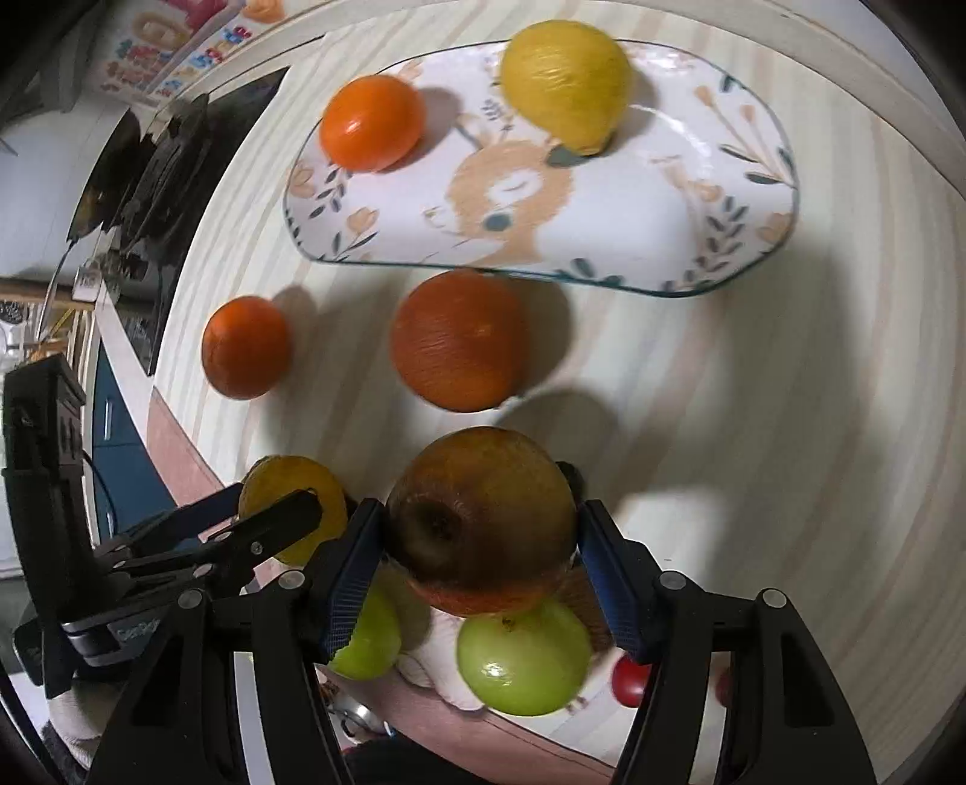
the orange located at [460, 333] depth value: 12.1 cm
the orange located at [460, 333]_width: 5.0 cm
